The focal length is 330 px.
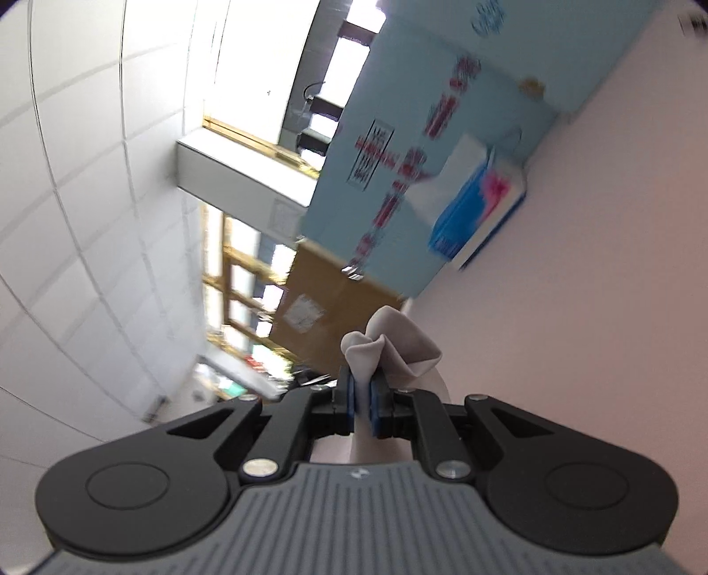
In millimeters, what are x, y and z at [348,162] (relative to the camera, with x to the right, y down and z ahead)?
(-13, -222, 526)

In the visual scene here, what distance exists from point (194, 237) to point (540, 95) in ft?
12.118

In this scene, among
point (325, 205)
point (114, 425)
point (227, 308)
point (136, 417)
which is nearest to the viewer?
point (325, 205)

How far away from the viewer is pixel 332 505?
0.157 feet

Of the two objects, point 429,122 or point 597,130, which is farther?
point 429,122

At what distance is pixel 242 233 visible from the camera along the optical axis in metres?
3.572

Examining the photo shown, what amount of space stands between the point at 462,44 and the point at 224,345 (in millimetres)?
5469

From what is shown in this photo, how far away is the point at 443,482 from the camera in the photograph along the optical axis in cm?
5.4

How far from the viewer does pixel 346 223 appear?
0.615 meters

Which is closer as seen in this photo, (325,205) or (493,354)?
(493,354)

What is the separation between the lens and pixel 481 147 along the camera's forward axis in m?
0.413

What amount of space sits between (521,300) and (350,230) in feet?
1.368

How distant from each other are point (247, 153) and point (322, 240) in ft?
7.269

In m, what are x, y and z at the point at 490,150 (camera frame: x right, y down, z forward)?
(0.184, -0.195, 0.393)

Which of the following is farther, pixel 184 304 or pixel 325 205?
pixel 184 304

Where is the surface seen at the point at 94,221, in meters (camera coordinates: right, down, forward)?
(-1.863, -0.513, 1.746)

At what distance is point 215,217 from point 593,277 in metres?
3.760

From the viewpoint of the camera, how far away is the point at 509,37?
0.252 m

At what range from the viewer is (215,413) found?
7.8 cm

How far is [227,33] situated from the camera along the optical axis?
1.886m

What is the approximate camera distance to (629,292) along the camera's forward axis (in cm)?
13.4

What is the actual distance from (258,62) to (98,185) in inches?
68.45

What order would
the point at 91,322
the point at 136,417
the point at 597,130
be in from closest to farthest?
the point at 597,130 → the point at 91,322 → the point at 136,417
